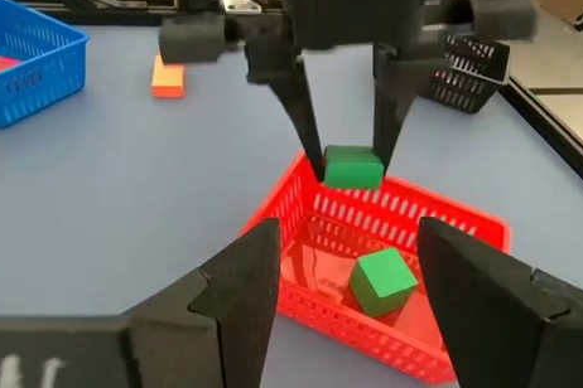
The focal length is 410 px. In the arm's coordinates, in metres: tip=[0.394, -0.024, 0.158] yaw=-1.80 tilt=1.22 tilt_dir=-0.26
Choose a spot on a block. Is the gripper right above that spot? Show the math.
Block: at (352, 166)
Where the gripper would land: below the image
Gap right in the image ≈ 0.021 m
Gap up in the image ≈ 0.104 m
Image right, in the arm's axes = (cos(yaw), sin(yaw)) = (cos(-1.80), sin(-1.80)) = (-0.227, -0.974)
Image up, in the arm's axes = (-sin(yaw), cos(yaw)) = (0.974, -0.227)
Move = gap right × image right + gap up × image up = 0.021 × (-0.227, -0.974) + 0.104 × (0.974, -0.227) = (0.097, -0.044) m
Target = tip + move = (0.394, -0.024) + (0.097, -0.044) = (0.491, -0.068) m
Length of the move = √(0.097² + (-0.044)²) = 0.107 m
Lined up (within 0.02 m)? 0.107 ≥ 0.02, so no
